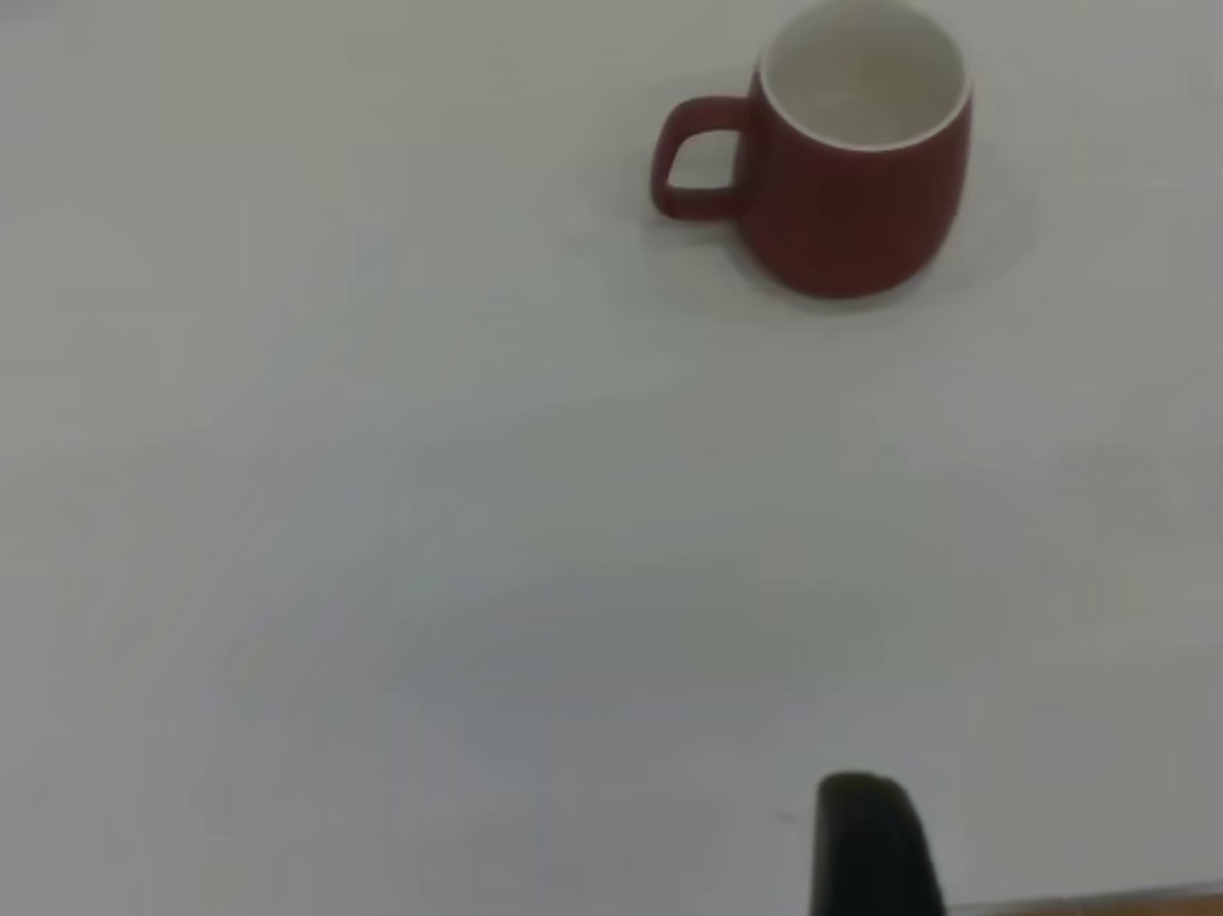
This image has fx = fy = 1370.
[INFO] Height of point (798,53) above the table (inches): 2.7
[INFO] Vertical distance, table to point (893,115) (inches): 2.1
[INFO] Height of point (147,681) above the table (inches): 0.0
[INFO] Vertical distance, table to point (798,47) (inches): 2.8
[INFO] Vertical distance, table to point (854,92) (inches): 2.1
